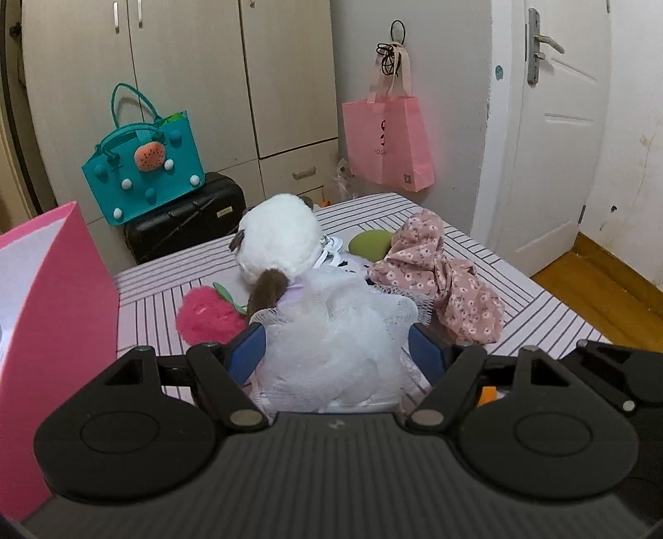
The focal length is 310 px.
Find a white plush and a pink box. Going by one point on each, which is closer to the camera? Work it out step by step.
White plush: pixel (281, 229), depth ~ 22.5 cm
Pink box: pixel (77, 283), depth ~ 17.0 cm
Depths: 17.0 < 22.5
Closer to the camera: pink box
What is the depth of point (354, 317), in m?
0.147
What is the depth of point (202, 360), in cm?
8.8
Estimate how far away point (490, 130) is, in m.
0.622
